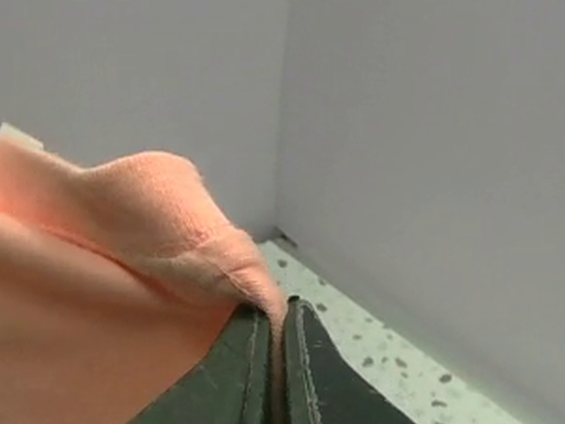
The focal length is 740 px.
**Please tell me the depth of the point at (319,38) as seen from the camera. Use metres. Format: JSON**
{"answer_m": 1.008}

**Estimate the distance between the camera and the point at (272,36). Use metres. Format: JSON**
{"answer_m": 1.059}

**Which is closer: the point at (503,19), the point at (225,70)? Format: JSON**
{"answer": "point at (503,19)"}

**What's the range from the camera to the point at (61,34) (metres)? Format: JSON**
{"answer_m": 0.850}

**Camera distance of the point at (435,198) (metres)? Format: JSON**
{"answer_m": 0.933}

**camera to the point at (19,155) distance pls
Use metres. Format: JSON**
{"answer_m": 0.162}

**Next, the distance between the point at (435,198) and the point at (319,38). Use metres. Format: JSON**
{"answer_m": 0.271}

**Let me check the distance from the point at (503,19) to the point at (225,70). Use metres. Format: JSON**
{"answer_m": 0.405}

